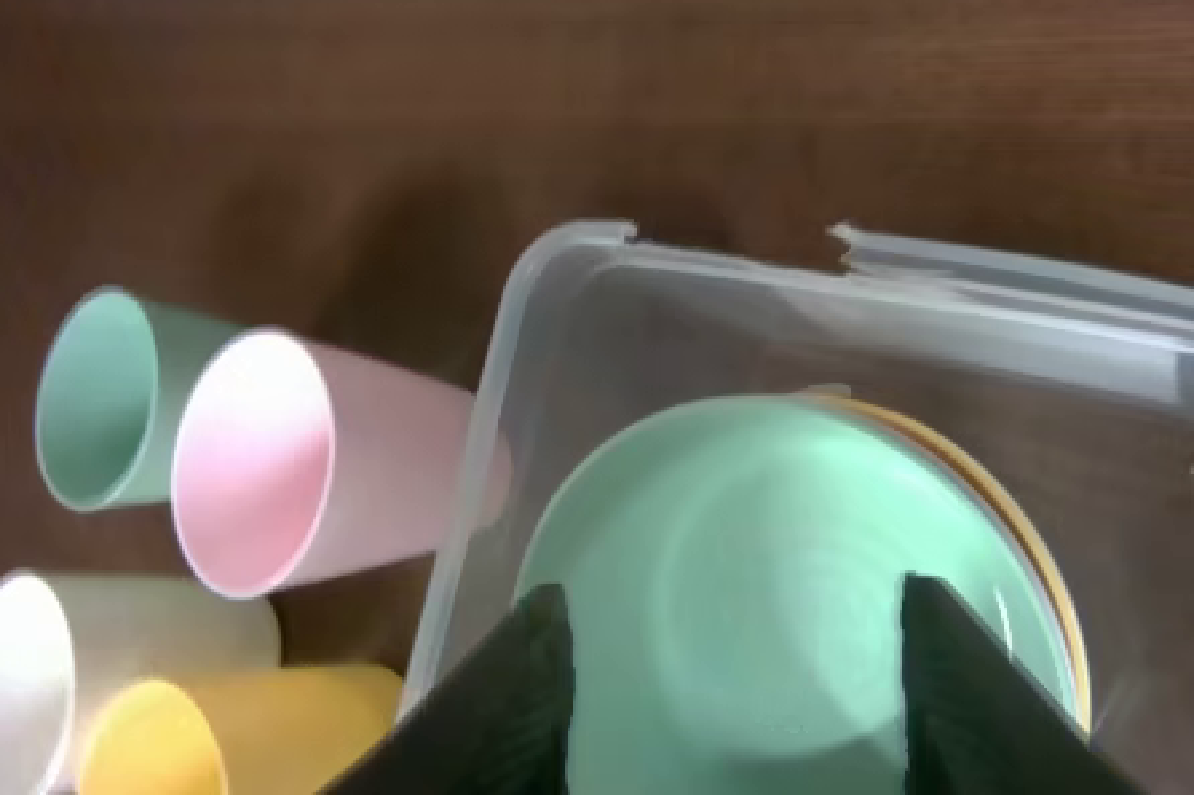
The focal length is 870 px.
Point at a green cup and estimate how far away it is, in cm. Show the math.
Location: (129, 349)
Opposite edges: (73, 506), (158, 307)
Apparent size = sqrt((158 - 73)^2 + (506 - 307)^2) = 216 px
True size: about 7.7 cm
Depth = focal length * true size / apparent size = 870 * 7.7 / 216 = 31.0 cm
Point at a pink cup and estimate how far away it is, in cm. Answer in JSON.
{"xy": [362, 459], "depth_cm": 25.2}
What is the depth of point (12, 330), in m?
0.522
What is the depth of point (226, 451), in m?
0.276
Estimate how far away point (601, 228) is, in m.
0.186
